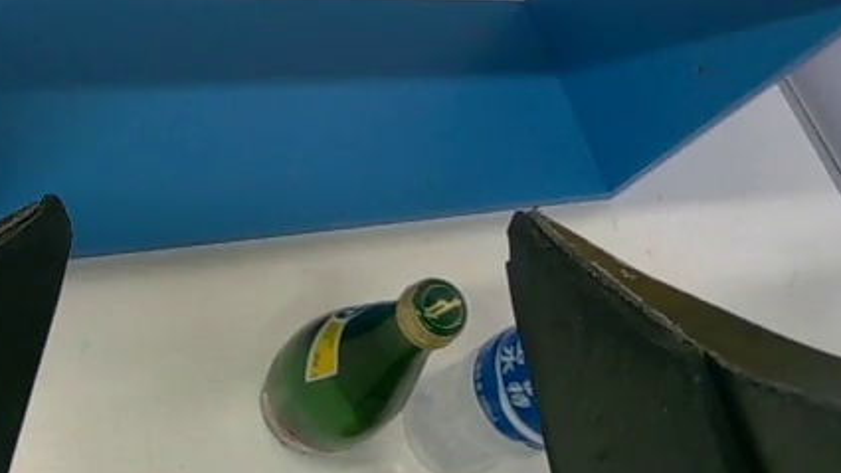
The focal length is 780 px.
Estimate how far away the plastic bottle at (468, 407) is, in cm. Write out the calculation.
True size: about 6.4 cm
Edges: (455, 363), (487, 469)
Apparent size = sqrt((487 - 455)^2 + (469 - 363)^2) = 111 px
Depth = focal length * true size / apparent size = 780 * 6.4 / 111 = 45.0 cm
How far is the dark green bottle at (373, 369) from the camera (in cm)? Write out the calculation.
True size: about 5.6 cm
Edges: (321, 317), (404, 400)
Apparent size = sqrt((404 - 321)^2 + (400 - 317)^2) = 117 px
Depth = focal length * true size / apparent size = 780 * 5.6 / 117 = 37.3 cm
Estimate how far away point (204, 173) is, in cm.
51.5
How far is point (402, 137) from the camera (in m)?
0.585
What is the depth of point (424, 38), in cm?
64.5
